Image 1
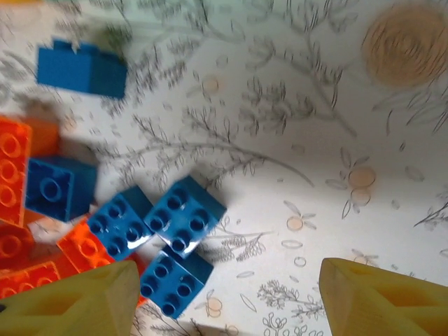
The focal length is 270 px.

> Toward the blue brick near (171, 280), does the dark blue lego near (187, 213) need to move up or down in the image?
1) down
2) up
1) down
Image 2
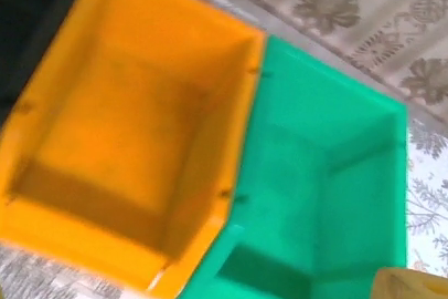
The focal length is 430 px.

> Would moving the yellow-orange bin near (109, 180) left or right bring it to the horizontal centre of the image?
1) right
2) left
1) right
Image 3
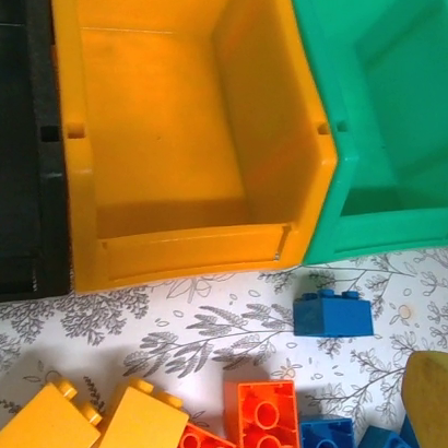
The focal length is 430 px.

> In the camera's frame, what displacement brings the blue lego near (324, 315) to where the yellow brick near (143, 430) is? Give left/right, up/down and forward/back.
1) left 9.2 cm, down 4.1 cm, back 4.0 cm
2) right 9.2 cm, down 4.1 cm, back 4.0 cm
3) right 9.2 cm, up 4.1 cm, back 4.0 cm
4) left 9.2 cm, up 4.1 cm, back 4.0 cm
1) left 9.2 cm, down 4.1 cm, back 4.0 cm
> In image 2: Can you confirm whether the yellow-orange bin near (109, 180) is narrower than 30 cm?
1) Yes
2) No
1) Yes
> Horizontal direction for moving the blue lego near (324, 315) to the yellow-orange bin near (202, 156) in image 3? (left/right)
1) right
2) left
2) left
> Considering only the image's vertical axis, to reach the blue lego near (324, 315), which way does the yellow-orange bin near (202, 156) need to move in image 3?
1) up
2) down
2) down
